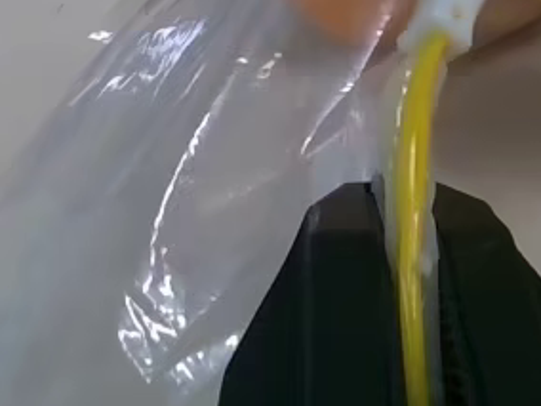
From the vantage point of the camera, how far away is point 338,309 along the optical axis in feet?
0.219

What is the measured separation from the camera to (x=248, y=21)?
0.215 m

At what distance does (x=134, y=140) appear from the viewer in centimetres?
21.1

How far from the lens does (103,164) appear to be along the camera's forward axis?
212mm

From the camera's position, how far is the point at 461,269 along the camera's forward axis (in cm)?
7.0

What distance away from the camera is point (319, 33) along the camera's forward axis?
195mm

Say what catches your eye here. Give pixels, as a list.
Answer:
- clear plastic bag [221, 195]

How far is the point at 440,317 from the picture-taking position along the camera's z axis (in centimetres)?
7.0

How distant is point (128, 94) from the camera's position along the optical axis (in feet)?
0.737
